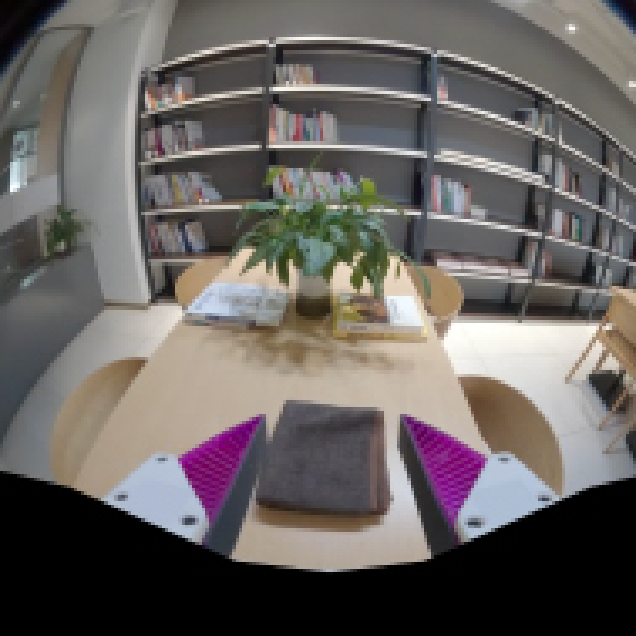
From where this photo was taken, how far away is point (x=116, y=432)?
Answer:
About 41 cm
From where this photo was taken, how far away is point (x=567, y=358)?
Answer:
About 170 cm
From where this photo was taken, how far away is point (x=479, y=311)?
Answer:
About 227 cm
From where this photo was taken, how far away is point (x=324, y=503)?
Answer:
About 32 cm
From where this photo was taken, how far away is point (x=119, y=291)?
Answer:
About 220 cm
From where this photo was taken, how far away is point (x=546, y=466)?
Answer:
About 38 cm
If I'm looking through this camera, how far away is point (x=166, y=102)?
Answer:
About 154 cm
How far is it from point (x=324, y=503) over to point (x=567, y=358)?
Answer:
About 242 cm
